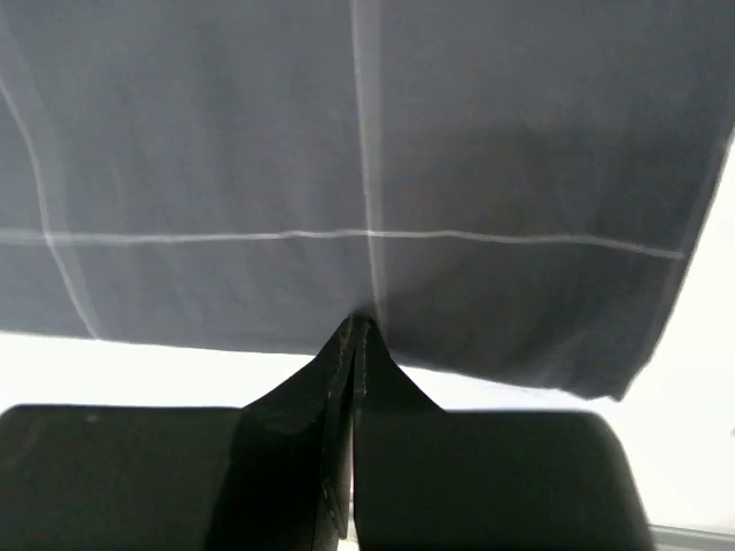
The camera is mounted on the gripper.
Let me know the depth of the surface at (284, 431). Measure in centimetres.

4.2 cm

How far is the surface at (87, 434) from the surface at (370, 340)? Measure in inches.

3.7 in

